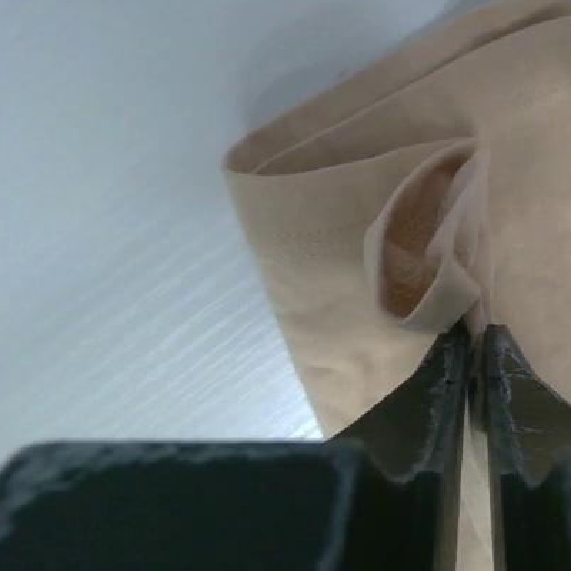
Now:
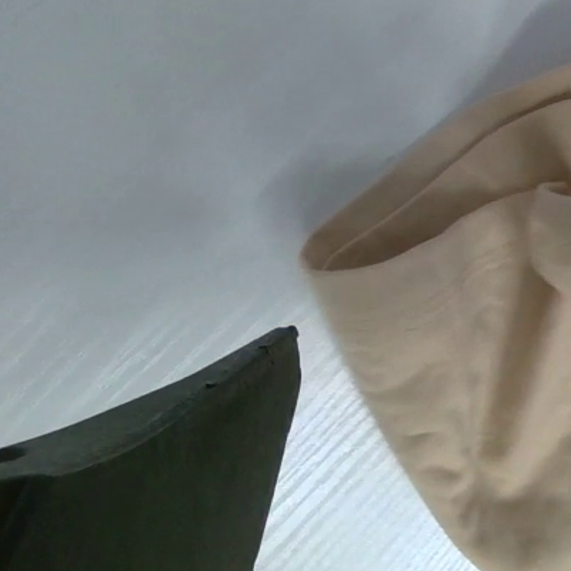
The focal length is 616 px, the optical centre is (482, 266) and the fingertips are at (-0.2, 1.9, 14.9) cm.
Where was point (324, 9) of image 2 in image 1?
out of view
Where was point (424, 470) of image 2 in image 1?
[329, 410]
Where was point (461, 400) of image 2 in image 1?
[376, 347]
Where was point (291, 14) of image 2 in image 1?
out of view
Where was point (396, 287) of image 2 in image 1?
[309, 200]
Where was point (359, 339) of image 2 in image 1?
[266, 252]
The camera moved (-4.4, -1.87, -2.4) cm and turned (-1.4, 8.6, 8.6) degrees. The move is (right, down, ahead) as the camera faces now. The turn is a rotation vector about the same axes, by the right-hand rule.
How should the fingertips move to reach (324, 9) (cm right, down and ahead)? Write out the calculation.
Match in image 1: out of view, so can't triangulate
Depth ≈ 16.7 cm
Right of the camera = (x − centre x) × depth / focal length = (324 − 482) × 16.7 / 616 = -4.3 cm
Down from the camera = (y − centre y) × depth / focal length = (9 − 266) × 16.7 / 616 = -7.0 cm
From the fingertips = (right, down, depth) − fingertips = (-4.3, -7.0, 16.7) − (-0.2, 1.9, 14.9) = (-4.1, -8.9, 1.8) cm
Between the fingers? no
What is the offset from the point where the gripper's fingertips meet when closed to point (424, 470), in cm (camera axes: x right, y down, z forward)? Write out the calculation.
Match in image 1: (329, 410)
Lens distortion: small
Corrected for the turn = (329, 410) rotated by (1.4, -8.6, -8.6) degrees = (252, 430)
Shift in x = 252 − 424 = -172 px
Pixels from centre = 252 − 482 = -230 px
Depth = (focal length × move right − pixels from centre × move ahead) / shift = (616 × (-4.4) − (-230) × (-2.4)) / (-172) = (-2710.4 − 552) / (-172) = -3262.4 / (-172) = 19.0 cm
Right of the camera = (x − centre x) × depth / focal length = (424 − 482) × 19.0 / 616 = -1.8 cm
Down from the camera = (y − centre y) × depth / focal length = (470 − 266) × 19.0 / 616 = 6.3 cm
From the fingertips = (right, down, depth) − fingertips = (-1.8, 6.3, 19.0) − (-0.2, 1.9, 14.9) = (-1.6, 4.4, 4.1) cm
Between the fingers? no
